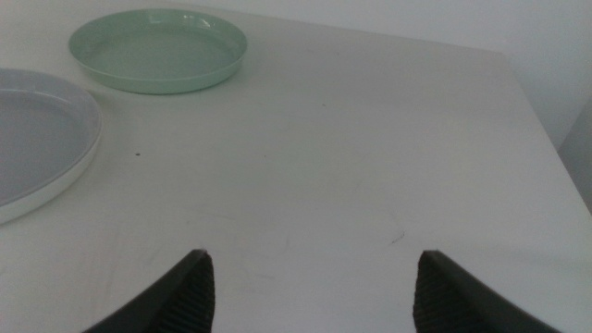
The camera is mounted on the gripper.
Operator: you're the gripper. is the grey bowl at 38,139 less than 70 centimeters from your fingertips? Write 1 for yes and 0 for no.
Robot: 1
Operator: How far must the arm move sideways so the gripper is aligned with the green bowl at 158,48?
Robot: 16.5 centimeters left
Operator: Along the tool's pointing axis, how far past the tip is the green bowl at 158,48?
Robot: about 39.4 centimeters
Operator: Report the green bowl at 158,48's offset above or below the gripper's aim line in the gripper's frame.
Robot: 3.0 centimeters up
